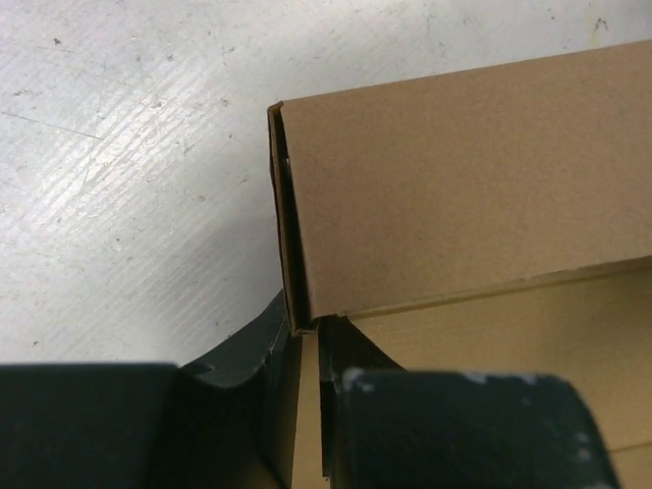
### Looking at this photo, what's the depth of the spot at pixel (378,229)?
About 9.8cm

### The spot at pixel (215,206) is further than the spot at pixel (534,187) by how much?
About 6.8cm

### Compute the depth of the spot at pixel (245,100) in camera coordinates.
About 16.1cm

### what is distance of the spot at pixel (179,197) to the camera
About 16.3cm

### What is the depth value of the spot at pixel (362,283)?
About 9.4cm

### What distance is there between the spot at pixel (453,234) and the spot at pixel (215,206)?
About 10.5cm

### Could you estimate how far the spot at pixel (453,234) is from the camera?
About 9.6cm

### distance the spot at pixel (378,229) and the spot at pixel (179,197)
About 9.8cm

